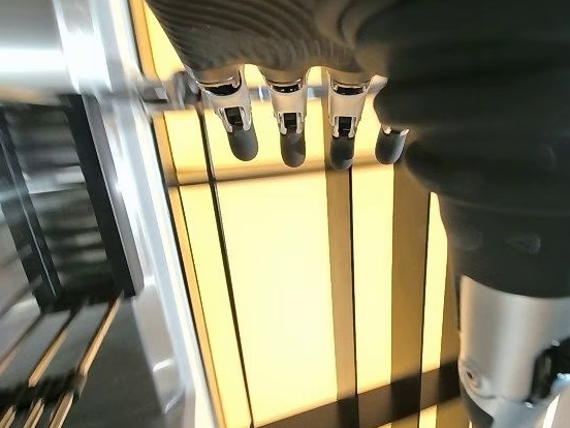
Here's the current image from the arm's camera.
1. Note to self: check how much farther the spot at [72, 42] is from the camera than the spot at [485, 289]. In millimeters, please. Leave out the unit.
315
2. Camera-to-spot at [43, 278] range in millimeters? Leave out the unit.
387
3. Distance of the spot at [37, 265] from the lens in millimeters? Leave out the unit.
391
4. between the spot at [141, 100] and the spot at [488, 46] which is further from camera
spot at [141, 100]
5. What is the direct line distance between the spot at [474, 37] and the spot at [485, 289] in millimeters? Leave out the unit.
44
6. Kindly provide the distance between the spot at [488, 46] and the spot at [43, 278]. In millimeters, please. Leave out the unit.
467
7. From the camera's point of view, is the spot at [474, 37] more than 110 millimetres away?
no
